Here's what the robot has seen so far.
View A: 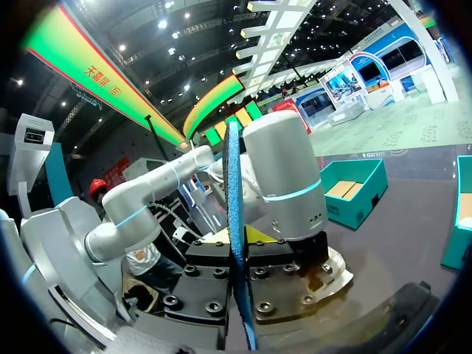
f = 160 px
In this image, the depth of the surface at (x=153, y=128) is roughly 6.79 m.
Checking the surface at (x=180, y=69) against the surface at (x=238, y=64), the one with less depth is the surface at (x=180, y=69).
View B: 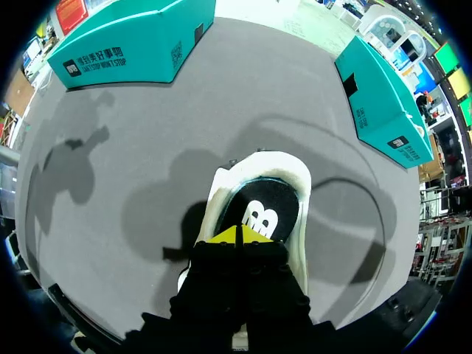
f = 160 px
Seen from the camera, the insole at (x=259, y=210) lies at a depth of 0.11 m.
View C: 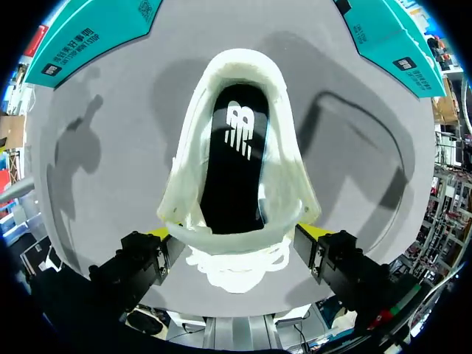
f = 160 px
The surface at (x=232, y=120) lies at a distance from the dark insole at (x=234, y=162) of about 0.04 m.
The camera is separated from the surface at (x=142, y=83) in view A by 4.81 m.
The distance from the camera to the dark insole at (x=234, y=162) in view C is 0.16 m.
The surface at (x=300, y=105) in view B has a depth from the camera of 0.26 m.
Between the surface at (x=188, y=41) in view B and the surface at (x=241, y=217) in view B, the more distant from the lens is the surface at (x=188, y=41) in view B.
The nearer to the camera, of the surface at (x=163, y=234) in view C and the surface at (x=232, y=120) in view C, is the surface at (x=163, y=234) in view C.
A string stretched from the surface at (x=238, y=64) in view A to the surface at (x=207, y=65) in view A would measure 1.68 m.
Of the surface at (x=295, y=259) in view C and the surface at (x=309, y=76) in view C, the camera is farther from the surface at (x=295, y=259) in view C.
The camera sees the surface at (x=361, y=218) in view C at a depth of 0.23 m.
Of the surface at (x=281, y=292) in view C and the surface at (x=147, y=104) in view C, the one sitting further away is the surface at (x=281, y=292) in view C.
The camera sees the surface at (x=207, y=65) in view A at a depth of 5.81 m.
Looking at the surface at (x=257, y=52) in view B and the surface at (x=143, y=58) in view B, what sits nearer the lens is the surface at (x=143, y=58) in view B.
